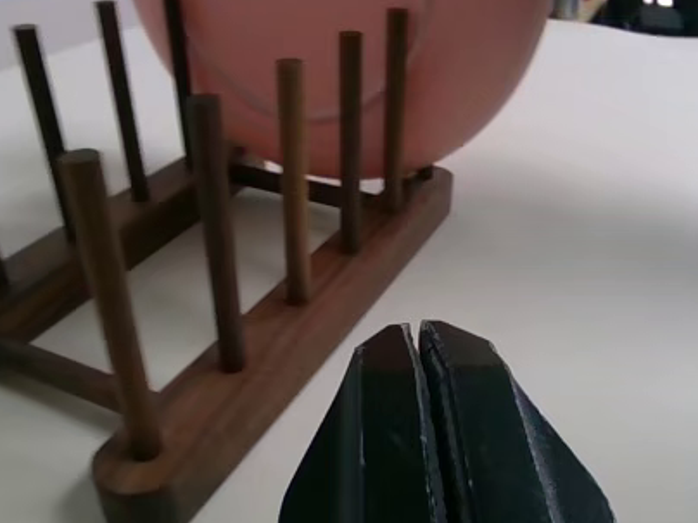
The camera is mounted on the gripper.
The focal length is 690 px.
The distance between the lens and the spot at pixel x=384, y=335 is 9cm.
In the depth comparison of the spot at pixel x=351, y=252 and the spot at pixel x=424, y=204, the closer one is the spot at pixel x=351, y=252.
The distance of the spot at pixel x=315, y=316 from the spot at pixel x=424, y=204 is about 9cm.
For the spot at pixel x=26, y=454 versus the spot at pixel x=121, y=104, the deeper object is the spot at pixel x=121, y=104.
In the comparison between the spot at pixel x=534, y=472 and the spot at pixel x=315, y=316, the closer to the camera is the spot at pixel x=534, y=472.
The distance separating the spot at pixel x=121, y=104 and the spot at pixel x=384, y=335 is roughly 22cm.
